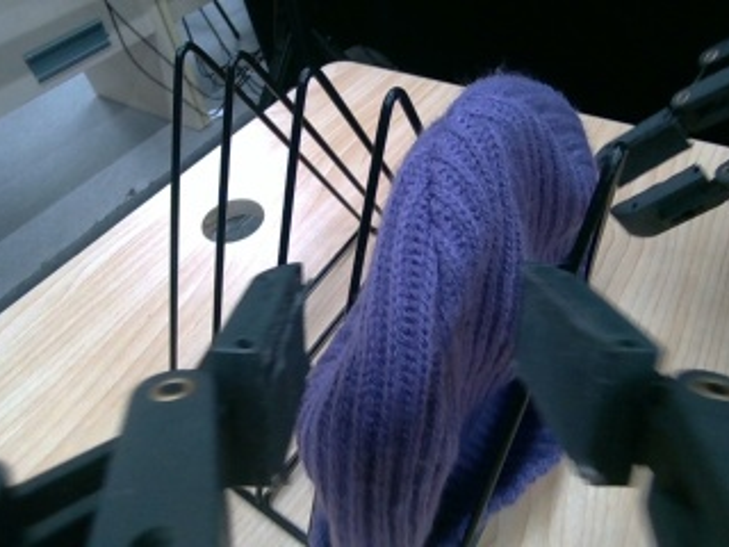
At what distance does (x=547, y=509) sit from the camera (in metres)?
0.231

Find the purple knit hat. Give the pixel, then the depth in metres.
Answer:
(459, 283), 0.109 metres

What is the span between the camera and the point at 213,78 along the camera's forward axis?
1731 mm

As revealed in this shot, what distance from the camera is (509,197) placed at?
0.121 m

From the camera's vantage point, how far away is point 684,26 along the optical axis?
970 millimetres

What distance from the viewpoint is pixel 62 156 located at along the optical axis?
156.7 cm

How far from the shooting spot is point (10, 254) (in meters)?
1.292

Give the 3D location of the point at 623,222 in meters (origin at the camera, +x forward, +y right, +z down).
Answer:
(0.237, 0.124, -0.025)

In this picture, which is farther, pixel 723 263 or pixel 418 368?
pixel 723 263

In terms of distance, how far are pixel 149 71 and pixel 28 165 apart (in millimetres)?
512

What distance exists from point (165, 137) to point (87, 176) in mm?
261

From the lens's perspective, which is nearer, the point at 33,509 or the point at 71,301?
the point at 33,509

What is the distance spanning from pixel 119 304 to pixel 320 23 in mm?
1224

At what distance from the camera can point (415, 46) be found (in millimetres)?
1394

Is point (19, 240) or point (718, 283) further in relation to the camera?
point (19, 240)

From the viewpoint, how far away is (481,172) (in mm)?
116

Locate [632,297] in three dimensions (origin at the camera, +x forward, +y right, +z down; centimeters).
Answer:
(30.4, 16.4, 1.5)
